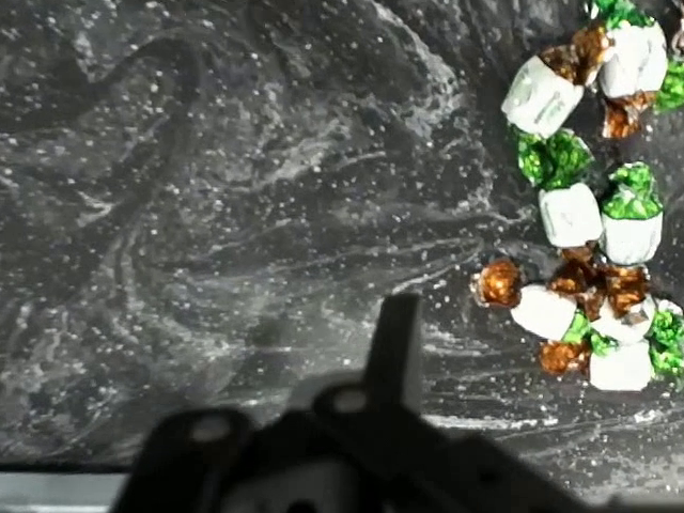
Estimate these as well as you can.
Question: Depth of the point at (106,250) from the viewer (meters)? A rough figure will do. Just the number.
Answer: 0.32

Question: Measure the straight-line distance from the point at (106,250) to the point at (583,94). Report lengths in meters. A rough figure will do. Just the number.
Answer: 0.19

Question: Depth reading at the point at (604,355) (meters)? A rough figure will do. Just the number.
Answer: 0.28

